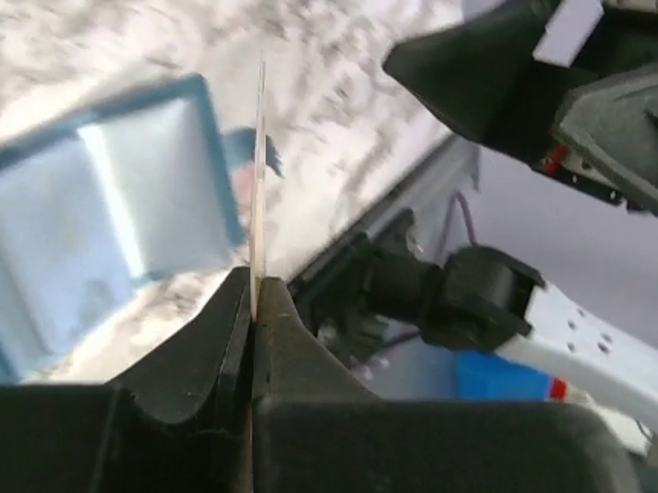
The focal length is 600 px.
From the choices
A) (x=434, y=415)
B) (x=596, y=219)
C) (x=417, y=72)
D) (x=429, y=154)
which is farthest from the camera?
(x=596, y=219)

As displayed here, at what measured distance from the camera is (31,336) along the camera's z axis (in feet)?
0.86

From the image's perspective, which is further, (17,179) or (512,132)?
(512,132)

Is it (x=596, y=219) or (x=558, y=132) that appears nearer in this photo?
(x=558, y=132)

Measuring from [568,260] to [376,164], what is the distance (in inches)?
14.76

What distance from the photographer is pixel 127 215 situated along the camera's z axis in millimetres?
297

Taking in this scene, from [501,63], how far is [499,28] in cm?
1.7

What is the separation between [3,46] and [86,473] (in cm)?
25.8

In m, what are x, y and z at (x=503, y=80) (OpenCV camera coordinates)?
(0.084, -0.081, 0.292)

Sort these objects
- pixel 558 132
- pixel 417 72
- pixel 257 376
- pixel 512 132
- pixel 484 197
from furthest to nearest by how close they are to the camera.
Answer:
pixel 484 197
pixel 512 132
pixel 417 72
pixel 558 132
pixel 257 376

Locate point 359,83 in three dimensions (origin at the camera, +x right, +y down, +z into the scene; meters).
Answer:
(0.026, -0.140, 0.510)

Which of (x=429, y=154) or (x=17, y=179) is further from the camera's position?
(x=429, y=154)

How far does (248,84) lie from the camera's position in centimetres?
38.1

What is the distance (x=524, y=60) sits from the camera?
11.56 inches

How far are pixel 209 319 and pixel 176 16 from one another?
0.26m

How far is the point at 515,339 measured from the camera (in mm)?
495

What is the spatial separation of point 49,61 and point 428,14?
443 millimetres

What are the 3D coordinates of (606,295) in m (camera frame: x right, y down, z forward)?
(0.359, 0.062, 0.810)

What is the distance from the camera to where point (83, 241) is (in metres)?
0.27

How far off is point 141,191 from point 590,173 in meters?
0.21

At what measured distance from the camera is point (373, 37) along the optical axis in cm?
51.6

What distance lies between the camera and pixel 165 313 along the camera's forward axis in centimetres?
35.9

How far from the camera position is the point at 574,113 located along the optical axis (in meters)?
0.19
